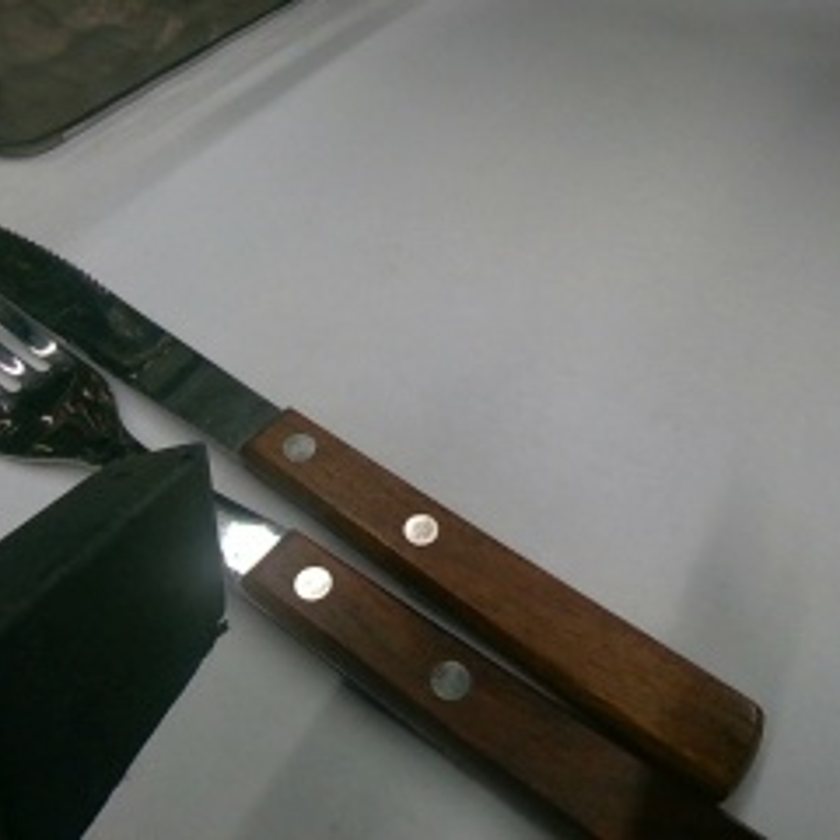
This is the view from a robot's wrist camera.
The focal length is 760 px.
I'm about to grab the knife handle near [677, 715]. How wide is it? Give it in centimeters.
1.3cm.
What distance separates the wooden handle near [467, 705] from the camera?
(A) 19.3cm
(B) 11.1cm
B
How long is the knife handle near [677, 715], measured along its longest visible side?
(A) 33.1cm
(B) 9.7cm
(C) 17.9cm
B
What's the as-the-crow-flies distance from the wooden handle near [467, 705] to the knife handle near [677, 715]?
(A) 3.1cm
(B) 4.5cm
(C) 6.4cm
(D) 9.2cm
A
